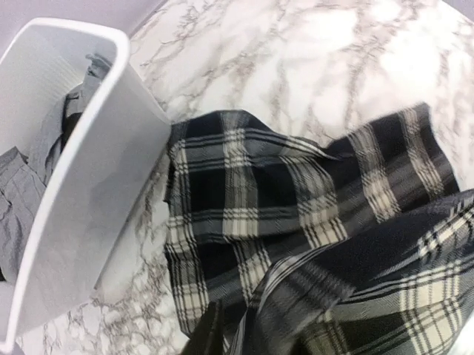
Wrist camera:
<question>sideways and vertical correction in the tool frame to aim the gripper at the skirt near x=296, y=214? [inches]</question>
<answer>right: 2.2 inches and down: 1.9 inches</answer>
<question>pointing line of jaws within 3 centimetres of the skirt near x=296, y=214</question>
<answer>no</answer>
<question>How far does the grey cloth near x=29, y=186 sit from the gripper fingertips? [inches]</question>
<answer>14.0 inches</answer>
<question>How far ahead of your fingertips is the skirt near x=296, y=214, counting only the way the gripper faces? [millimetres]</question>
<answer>152 millimetres</answer>
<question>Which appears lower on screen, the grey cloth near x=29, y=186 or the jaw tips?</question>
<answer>the jaw tips</answer>
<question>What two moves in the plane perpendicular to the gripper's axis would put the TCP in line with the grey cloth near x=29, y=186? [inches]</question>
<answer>left: 12.0 inches and down: 1.2 inches</answer>
